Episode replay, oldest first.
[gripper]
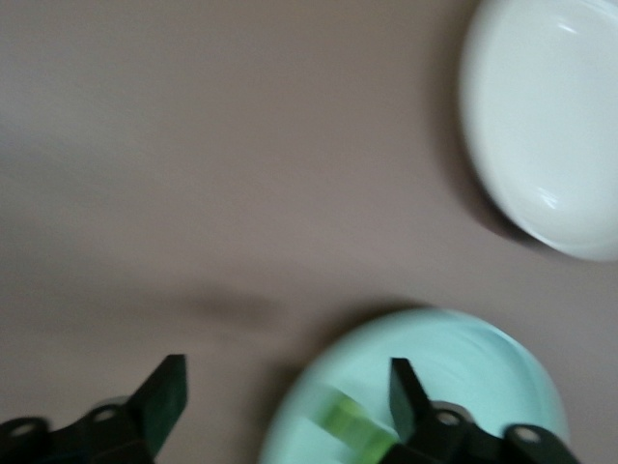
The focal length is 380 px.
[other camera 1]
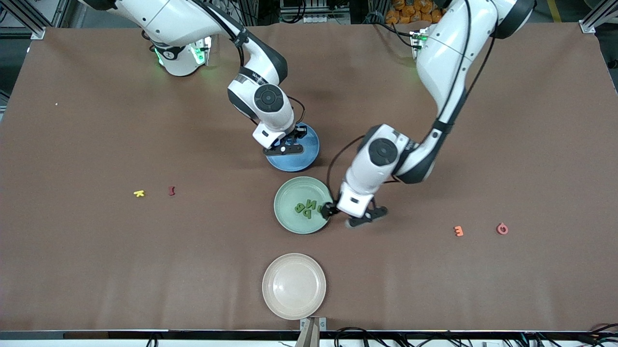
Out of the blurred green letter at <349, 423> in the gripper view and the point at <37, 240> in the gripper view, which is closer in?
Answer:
The point at <37, 240> in the gripper view is nearer the lens.
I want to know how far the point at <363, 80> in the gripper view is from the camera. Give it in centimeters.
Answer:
23.1 centimetres or so.
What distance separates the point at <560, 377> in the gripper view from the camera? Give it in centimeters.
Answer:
Looks like 29.1 centimetres.
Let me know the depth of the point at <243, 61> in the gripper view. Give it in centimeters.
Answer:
Looks like 21.0 centimetres.
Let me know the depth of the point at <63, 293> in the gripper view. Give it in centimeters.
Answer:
It's about 19.0 centimetres away.
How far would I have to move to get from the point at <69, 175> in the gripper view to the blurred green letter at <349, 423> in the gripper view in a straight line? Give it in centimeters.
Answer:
It comes to 21.2 centimetres.
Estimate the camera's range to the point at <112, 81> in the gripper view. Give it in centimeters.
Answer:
About 19.1 centimetres.
